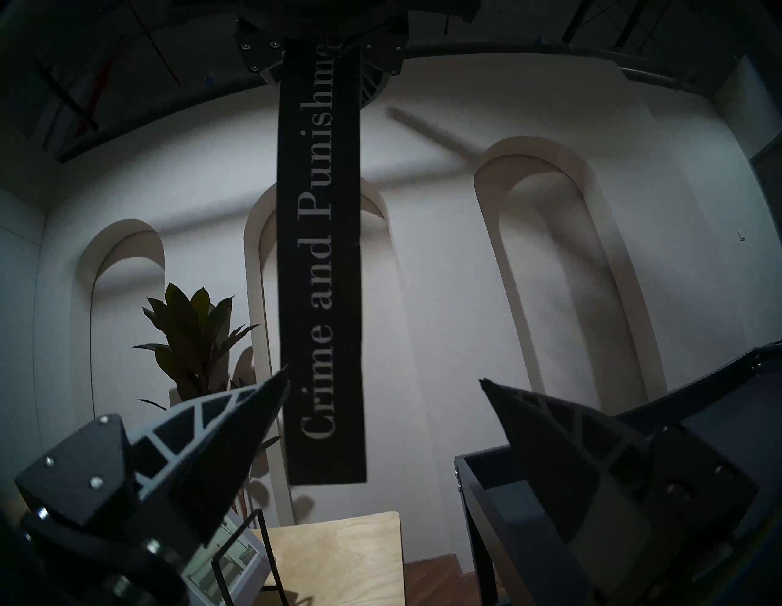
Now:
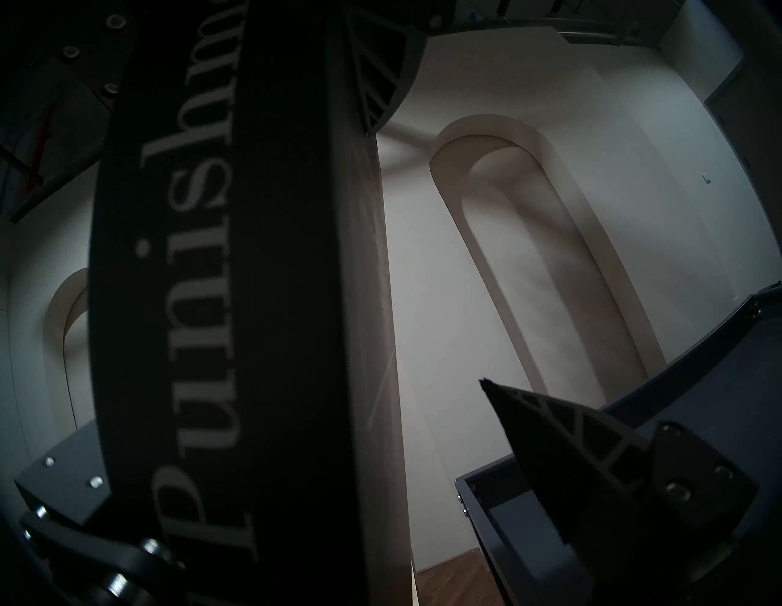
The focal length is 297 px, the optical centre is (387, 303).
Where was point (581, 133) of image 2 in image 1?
[626, 170]
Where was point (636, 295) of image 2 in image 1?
[653, 337]
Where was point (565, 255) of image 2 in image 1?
[591, 286]
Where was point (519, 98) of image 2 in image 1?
[571, 126]
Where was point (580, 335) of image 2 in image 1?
[592, 366]
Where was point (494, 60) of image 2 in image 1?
[552, 85]
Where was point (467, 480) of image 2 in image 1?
[466, 459]
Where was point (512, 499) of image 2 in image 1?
[504, 484]
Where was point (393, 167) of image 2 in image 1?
[441, 173]
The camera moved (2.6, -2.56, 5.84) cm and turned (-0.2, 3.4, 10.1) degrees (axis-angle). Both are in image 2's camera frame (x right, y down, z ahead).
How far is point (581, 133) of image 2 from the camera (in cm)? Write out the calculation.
In image 1: (626, 170)
Lens distortion: too large to triangulate
Depth by eye ≈ 165.5 cm
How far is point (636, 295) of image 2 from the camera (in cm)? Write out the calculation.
In image 1: (653, 337)
Lens distortion: too large to triangulate
Depth by eye ≈ 143.2 cm
